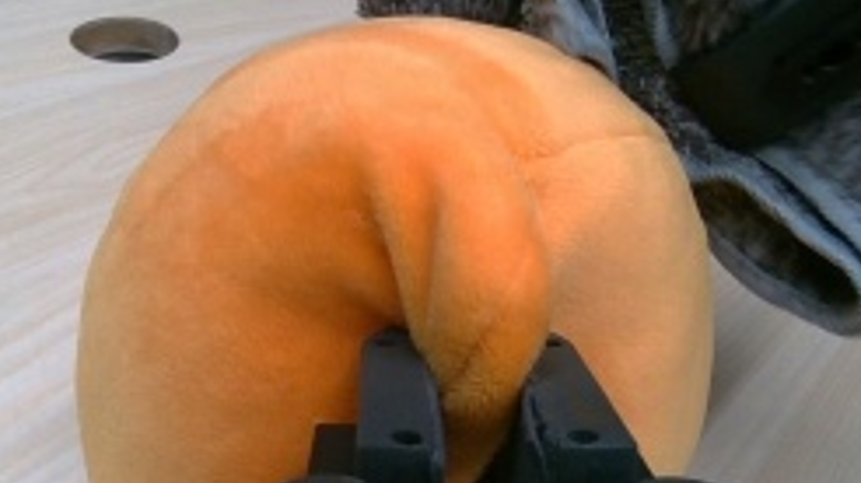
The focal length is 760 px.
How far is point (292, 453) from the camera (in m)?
0.107
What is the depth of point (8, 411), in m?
0.204
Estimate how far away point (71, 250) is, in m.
0.252
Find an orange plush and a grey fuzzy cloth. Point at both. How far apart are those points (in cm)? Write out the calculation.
Orange plush: pixel (414, 180), depth ≈ 9.1 cm
Grey fuzzy cloth: pixel (855, 211), depth ≈ 14.1 cm
Gap across the image ≈ 8.4 cm
Depth gap = 14.1 − 9.1 = 5.0 cm
Straight-line distance = √(gap across the image² + depth gap²) = √(8.4² + 5.0²) = 9.8 cm
